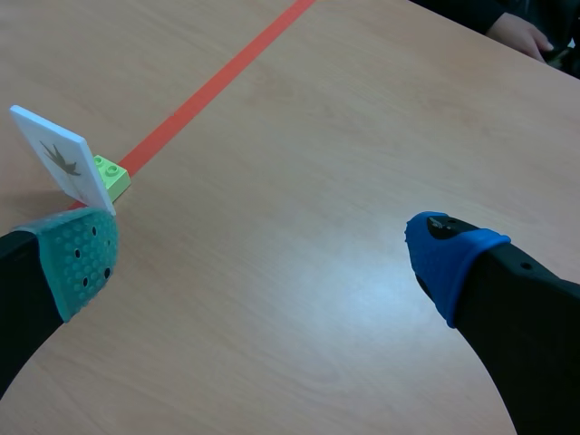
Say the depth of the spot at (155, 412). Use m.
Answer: 0.243 m
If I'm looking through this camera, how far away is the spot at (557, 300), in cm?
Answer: 6.1 cm
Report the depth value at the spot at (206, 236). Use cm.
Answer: 31.2 cm
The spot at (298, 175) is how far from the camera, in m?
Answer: 0.357 m
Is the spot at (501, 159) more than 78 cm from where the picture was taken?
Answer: no
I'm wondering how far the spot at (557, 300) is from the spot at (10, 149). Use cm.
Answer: 41.3 cm
